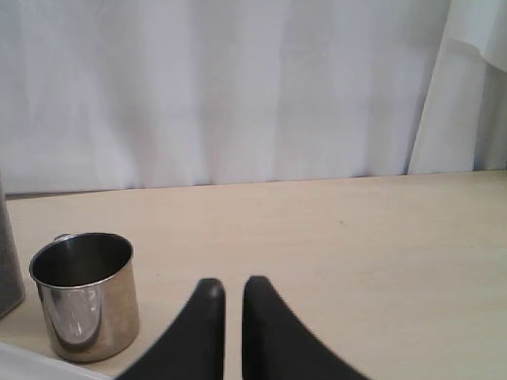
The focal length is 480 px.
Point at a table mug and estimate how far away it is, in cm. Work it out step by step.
Pixel: (83, 275)
Edge pixels: (79, 234), (89, 361)
Apparent size = √((89 − 79)² + (361 − 234)²) = 127 px
Real size ≈ 11.0 cm
Distance from the camera = focal length × real size / apparent size = 480 × 11.0 / 127 = 41.6 cm
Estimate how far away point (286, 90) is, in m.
0.670
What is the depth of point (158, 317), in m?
0.455
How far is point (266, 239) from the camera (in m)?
0.580
